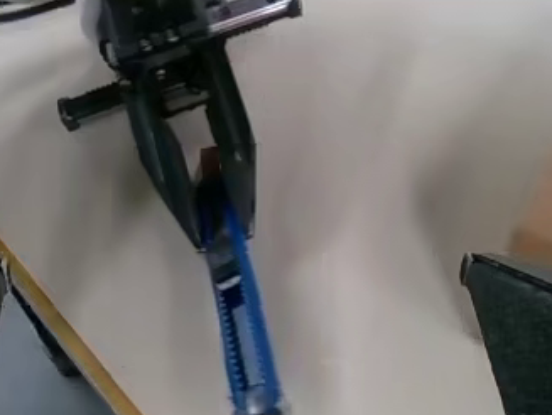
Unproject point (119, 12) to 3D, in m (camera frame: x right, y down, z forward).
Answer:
(-0.056, -0.070, 0.232)

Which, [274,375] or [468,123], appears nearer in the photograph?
[274,375]

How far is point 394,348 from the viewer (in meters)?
0.23

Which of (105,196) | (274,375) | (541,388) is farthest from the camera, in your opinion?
(105,196)

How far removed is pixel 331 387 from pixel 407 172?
0.316ft

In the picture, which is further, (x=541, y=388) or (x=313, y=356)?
(x=313, y=356)

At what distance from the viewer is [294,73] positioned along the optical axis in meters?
0.32

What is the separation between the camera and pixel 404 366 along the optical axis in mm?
222

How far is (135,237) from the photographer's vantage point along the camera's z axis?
0.865ft

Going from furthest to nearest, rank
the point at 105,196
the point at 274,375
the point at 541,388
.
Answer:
the point at 105,196
the point at 274,375
the point at 541,388

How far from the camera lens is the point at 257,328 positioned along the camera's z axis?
20.9 cm

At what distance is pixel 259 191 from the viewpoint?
27.1cm

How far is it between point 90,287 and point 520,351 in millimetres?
191

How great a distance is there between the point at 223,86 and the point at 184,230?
0.06 meters

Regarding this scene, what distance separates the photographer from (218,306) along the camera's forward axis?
0.22m

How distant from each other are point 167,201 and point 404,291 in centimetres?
9.0

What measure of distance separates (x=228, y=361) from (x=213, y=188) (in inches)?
2.88

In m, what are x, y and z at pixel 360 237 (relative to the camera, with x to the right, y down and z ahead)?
(0.030, 0.011, 0.255)

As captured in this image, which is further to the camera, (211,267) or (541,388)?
(211,267)

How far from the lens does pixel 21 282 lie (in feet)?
0.84

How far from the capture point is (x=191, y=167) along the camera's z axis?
28.5cm

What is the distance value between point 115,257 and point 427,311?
11.9 centimetres

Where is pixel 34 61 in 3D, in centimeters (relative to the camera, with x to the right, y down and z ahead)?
(-13.0, -7.9, 34.5)
